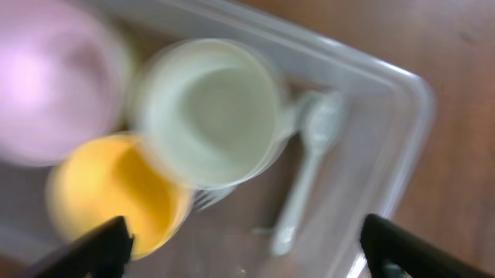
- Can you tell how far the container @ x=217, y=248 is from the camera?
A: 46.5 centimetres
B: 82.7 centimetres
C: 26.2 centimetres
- C
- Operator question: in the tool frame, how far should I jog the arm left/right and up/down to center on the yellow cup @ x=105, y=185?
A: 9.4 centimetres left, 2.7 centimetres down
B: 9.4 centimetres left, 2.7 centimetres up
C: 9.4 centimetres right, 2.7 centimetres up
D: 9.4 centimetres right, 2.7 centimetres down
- A
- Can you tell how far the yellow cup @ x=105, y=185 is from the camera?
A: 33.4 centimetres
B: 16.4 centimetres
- B
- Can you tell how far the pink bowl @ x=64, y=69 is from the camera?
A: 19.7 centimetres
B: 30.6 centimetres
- A
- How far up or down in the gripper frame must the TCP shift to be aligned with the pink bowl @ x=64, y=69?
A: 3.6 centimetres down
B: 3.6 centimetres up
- B
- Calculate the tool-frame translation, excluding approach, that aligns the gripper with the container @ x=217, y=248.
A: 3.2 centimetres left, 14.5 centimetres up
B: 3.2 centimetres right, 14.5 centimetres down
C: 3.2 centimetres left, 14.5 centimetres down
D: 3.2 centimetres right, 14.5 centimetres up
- C
